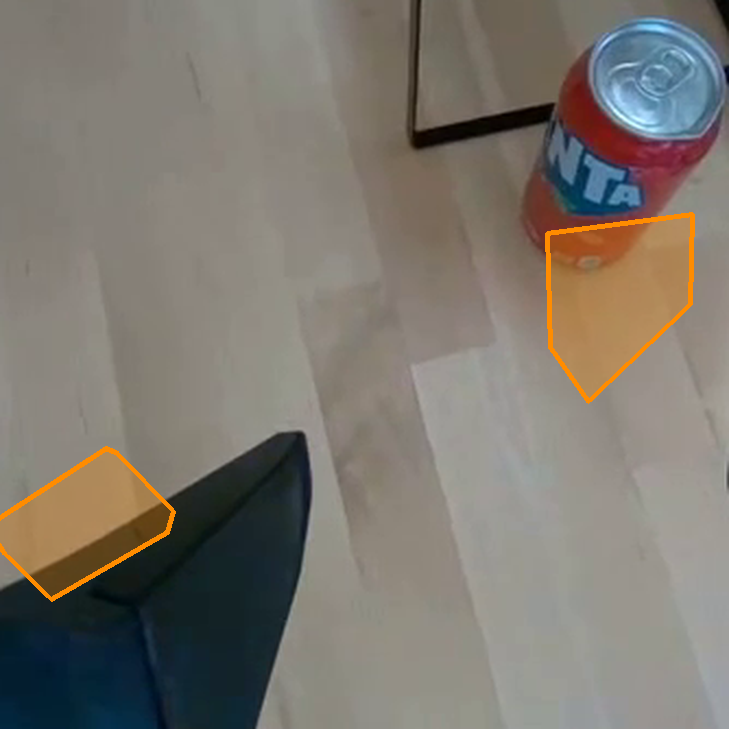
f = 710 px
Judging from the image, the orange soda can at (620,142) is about 123 mm long.
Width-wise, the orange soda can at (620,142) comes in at 62 mm.
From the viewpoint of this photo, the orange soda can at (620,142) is 270 mm away.
